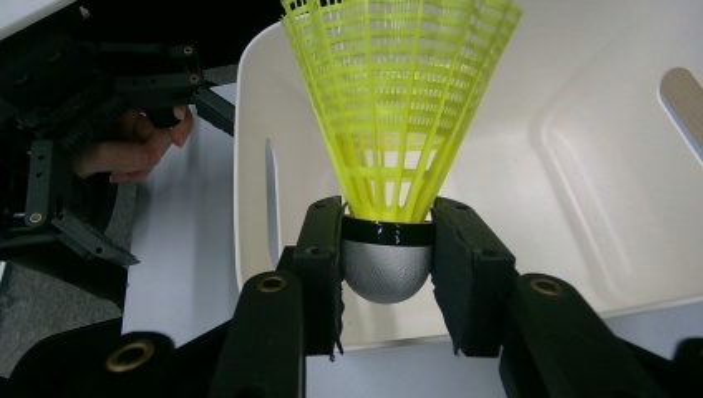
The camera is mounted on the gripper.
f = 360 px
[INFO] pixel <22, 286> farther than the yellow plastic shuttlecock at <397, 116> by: 98 centimeters
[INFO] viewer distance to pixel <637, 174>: 25 centimeters
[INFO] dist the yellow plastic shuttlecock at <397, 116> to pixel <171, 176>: 33 centimeters
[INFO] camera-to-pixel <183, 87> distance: 22 centimeters
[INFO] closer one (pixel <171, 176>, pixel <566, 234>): Pixel <566, 234>
